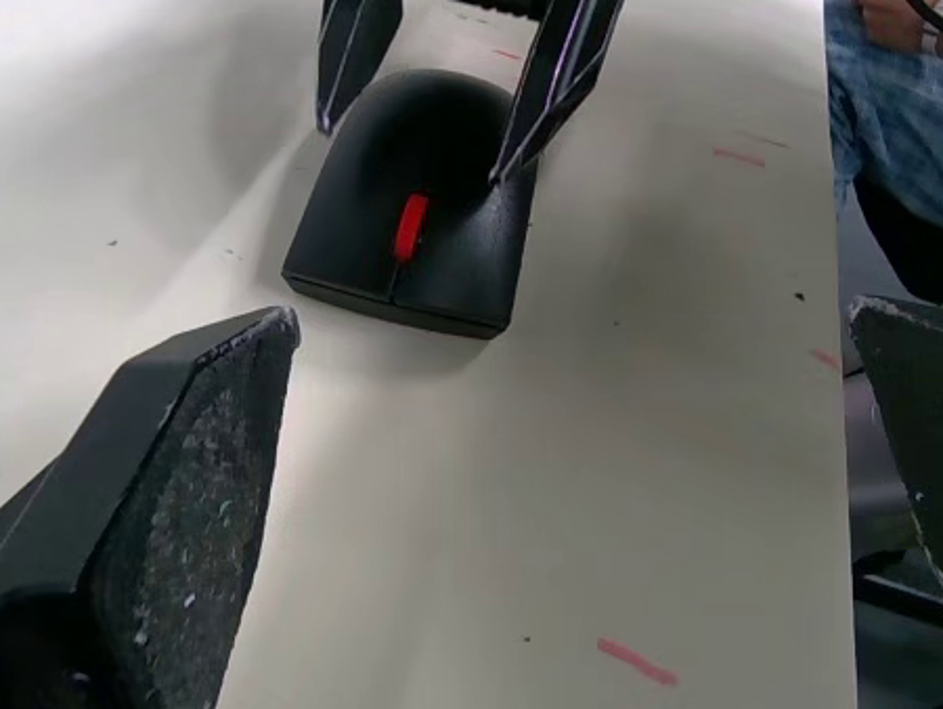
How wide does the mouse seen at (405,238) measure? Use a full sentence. The true width of the mouse seen at (405,238) is 5.7 centimeters.
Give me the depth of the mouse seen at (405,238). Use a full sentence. The mouse seen at (405,238) lies at roughly 20.0 centimeters from the camera.
